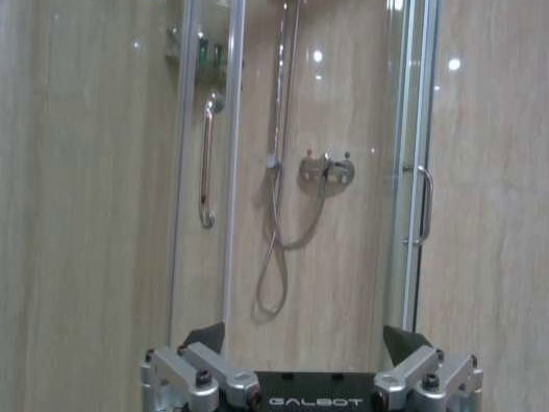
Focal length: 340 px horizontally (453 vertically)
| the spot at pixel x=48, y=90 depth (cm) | 68.6 |
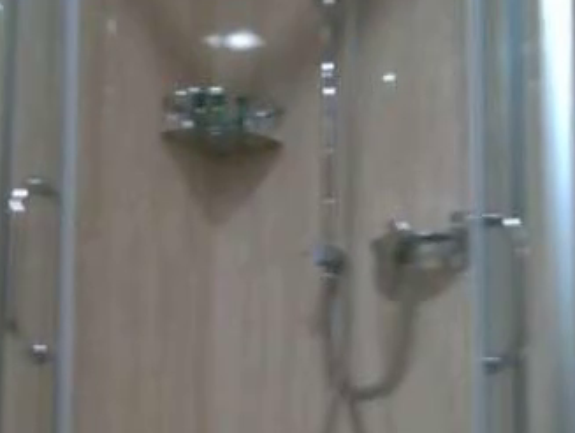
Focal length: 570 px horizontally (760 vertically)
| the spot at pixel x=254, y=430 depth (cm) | 142.1 |
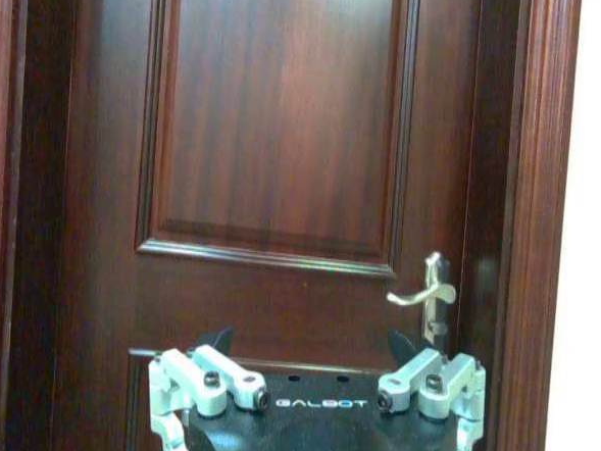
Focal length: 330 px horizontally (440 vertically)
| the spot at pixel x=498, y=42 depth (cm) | 54.5 |
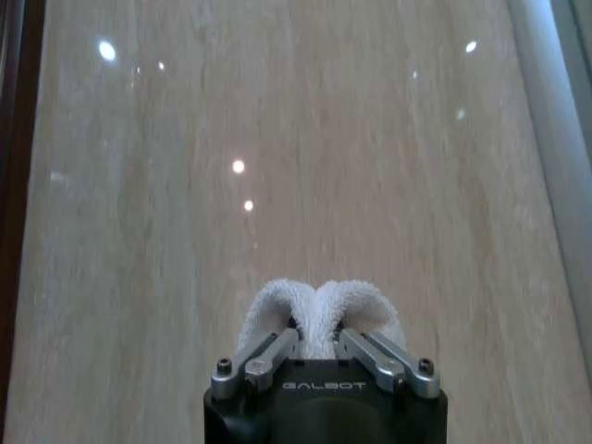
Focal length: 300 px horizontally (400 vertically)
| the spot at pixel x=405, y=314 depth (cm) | 27.8 |
